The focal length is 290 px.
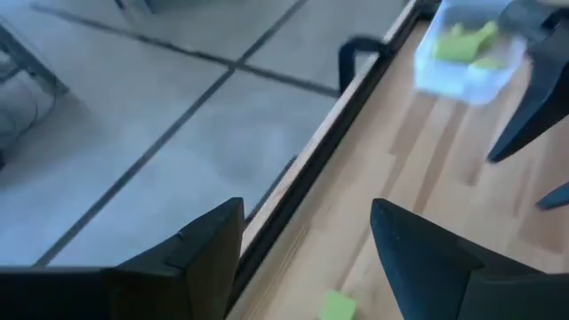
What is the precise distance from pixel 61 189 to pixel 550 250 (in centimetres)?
217.4

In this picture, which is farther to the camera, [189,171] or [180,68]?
[180,68]

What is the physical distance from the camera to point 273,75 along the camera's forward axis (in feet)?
6.384

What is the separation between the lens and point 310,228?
0.367m

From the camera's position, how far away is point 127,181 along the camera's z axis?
5.440 ft

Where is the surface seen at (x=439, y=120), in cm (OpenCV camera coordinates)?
(22.6, -6.2, 42.2)

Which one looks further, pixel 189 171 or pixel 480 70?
pixel 189 171

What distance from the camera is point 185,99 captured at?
2000 mm

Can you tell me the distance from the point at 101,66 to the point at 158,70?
0.650m

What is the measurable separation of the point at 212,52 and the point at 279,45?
555 mm

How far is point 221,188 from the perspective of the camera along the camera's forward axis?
58.73 inches

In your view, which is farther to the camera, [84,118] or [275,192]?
[84,118]

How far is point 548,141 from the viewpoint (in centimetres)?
36.9

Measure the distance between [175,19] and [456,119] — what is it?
2986mm

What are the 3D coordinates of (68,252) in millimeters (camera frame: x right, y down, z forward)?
(-1106, 458, 1448)

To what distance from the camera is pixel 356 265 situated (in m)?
0.330

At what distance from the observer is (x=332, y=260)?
33.8cm
